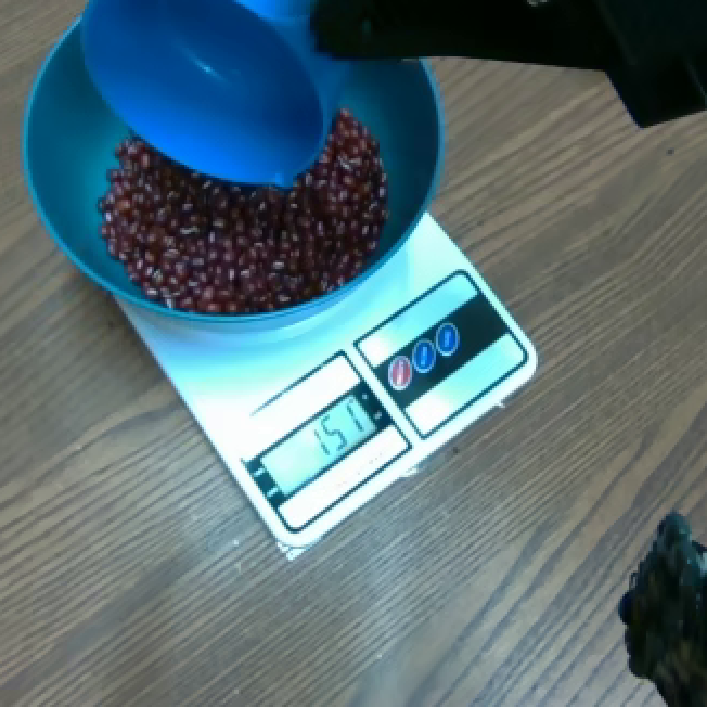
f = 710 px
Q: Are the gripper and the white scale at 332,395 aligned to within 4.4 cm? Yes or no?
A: No
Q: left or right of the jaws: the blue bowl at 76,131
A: Left
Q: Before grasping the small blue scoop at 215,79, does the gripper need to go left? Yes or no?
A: Yes
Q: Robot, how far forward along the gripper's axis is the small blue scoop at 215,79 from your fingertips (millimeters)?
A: Approximately 179 mm
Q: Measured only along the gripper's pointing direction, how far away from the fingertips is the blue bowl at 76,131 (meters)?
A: Approximately 0.241 m
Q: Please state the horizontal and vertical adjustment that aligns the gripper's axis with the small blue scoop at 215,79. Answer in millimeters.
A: 33 mm left / 40 mm up
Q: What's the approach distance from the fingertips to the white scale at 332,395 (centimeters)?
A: Approximately 20.8 cm
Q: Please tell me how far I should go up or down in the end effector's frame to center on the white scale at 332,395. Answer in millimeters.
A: 104 mm down
